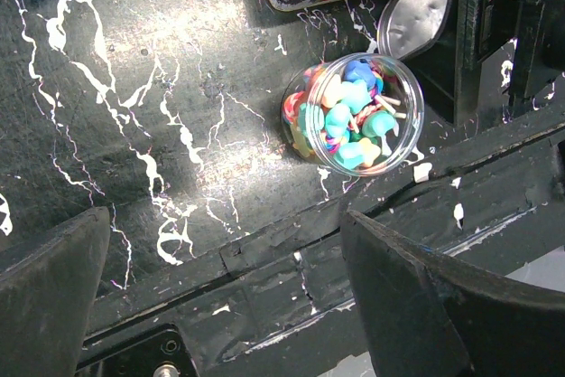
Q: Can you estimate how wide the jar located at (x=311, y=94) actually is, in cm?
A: about 10.1cm
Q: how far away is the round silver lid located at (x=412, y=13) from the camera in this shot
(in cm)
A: about 32.1cm
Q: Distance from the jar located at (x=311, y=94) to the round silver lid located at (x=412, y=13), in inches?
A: about 5.5in
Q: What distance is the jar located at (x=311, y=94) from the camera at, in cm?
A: about 25.9cm
